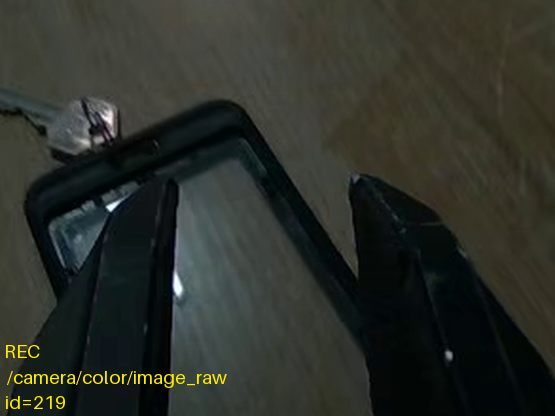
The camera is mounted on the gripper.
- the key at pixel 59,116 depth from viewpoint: 23.2 cm.
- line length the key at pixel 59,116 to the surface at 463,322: 17.8 cm.
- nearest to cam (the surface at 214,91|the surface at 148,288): The surface at 148,288.
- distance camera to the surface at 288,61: 23.6 cm.
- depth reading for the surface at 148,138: 22.2 cm.
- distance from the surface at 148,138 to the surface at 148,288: 14.5 cm.
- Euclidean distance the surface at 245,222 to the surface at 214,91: 5.0 cm.
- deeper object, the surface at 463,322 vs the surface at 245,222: The surface at 245,222.
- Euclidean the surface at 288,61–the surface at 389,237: 14.8 cm.
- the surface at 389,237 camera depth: 9.7 cm.
